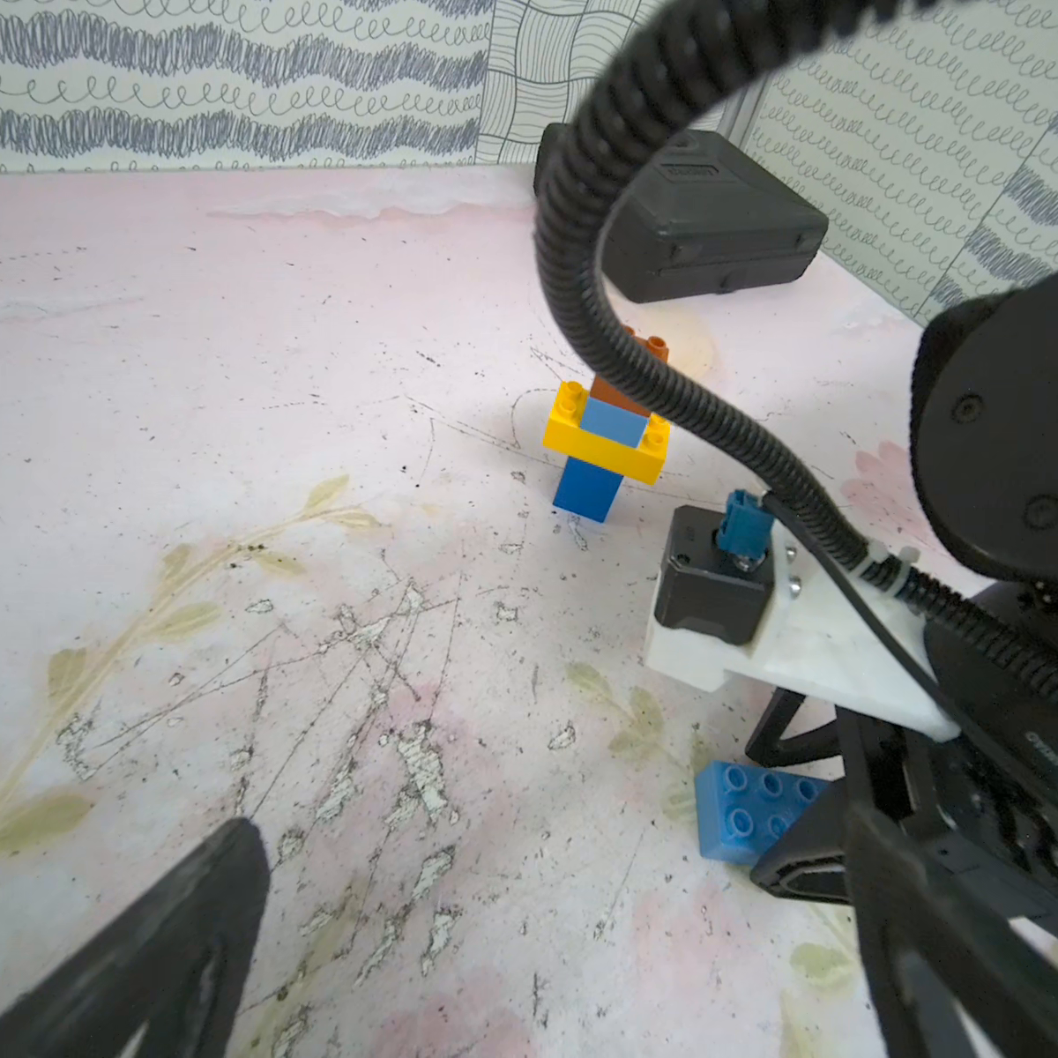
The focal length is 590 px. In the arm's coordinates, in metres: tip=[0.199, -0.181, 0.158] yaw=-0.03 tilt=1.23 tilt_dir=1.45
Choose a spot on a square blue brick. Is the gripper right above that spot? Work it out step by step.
Square blue brick: at (751, 802)
Going straight down, the gripper lands at: (458, 985)
Gap right in the picture ≈ 0.111 m
Gap up in the picture ≈ 0.056 m
Picture right, in the arm's axes = (cos(yaw), sin(yaw)) = (cos(-0.03), sin(-0.03)) = (1.000, -0.030)
Picture up, in the arm's axes = (-sin(yaw), cos(yaw)) = (0.030, 1.000)
Move = gap right × picture right + gap up × picture up = 0.111 × (1.000, -0.030) + 0.056 × (0.030, 1.000) = (0.113, 0.053) m
Target = tip + move = (0.199, -0.181) + (0.113, 0.053) = (0.312, -0.128) m
Distance to move = √(0.113² + 0.053²) = 0.125 m
Lined up (within 0.02 m)? 0.125 ≥ 0.02, so no
